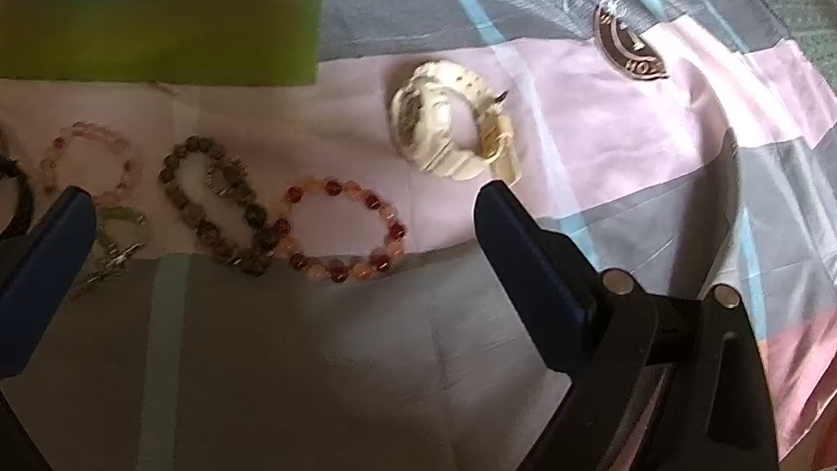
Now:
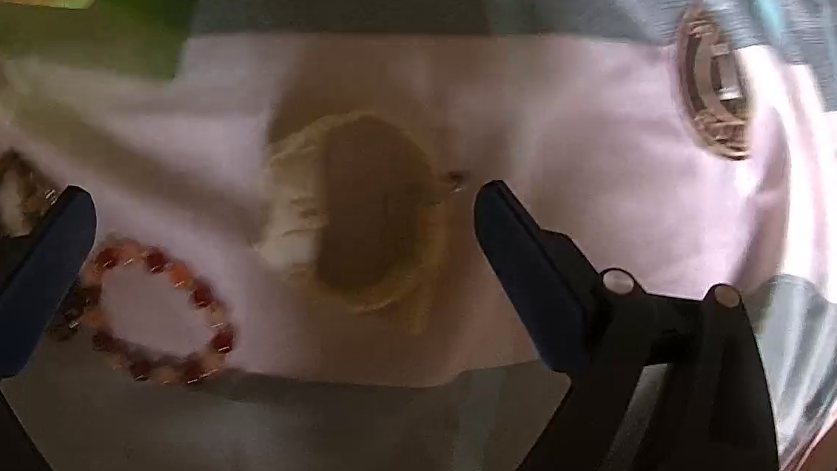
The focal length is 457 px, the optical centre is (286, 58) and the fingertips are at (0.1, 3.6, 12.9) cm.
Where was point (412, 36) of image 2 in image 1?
[446, 50]
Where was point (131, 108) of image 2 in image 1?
[288, 102]
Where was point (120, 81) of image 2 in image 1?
[274, 89]
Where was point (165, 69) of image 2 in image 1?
[308, 79]
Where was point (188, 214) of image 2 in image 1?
[345, 152]
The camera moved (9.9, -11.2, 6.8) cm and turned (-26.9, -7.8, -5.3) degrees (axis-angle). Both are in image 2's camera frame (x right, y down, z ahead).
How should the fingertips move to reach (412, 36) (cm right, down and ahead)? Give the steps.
In image 1: (446, 50)
Lens distortion: small
With the camera's turn undone = (446, 50) rotated by (26.9, 7.8, 5.3) degrees = (558, -170)
Disparity in y = -170 - 36 = -206 px
Pixels from centre = -170 - 58 = -228 px
Depth = (focal length * move down - pixels from centre * move ahead) / disparity = (457 * (-11.2) - (-228) * 6.8) / (-206) = (-5118.4 - (-1550.4)) / (-206) = -3568 / (-206) = 17.3 cm
Right of the camera = (x - centre x) * depth / focal length = (412 - 286) * 17.3 / 457 = 4.8 cm
Down from the camera = (y - centre y) * depth / focal length = (36 - 58) * 17.3 / 457 = -0.8 cm
From the fingertips = (right, down, depth) - fingertips = (4.8, -0.8, 17.3) - (0.1, 3.6, 12.9) = (4.7, -4.4, 4.4) cm
Between the fingers? no
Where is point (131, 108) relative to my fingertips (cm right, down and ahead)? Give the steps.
In image 1: (288, 102)
Lens distortion: small
With the camera's turn undone = (288, 102) rotated by (26.9, 7.8, 5.3) degrees = (360, -119)
Disparity in x = 360 - 131 = 229 px
Pixels from centre = 360 - 286 = 74 px
Depth = (focal length * move right - pixels from centre * move ahead) / disparity = (457 * 9.9 - 74 * 6.8) / 229 = (4524.3 - 503.2) / 229 = 4021.1 / 229 = 17.6 cm
Right of the camera ~ -6.3 cm
Down from the camera ~ 2.0 cm
From the fingertips = (right, down, depth) - fingertips = (-6.3, 2.0, 17.6) - (0.1, 3.6, 12.9) = (-6.4, -1.6, 4.7) cm
Between the fingers? no
